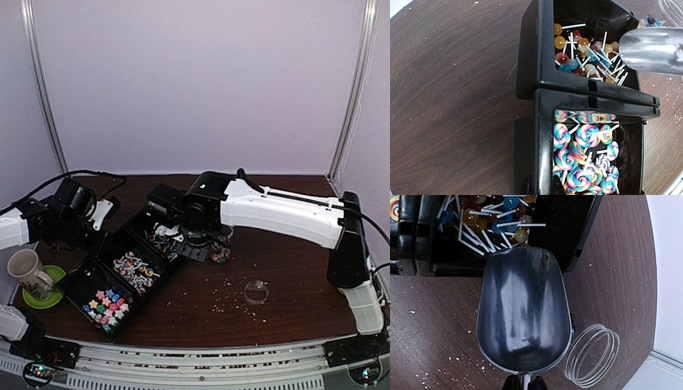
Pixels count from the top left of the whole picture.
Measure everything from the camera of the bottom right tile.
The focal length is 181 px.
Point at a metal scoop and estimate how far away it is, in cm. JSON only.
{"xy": [523, 309], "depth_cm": 10.5}
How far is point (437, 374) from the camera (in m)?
0.199
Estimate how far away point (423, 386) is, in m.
0.190
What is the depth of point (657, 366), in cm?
56.4
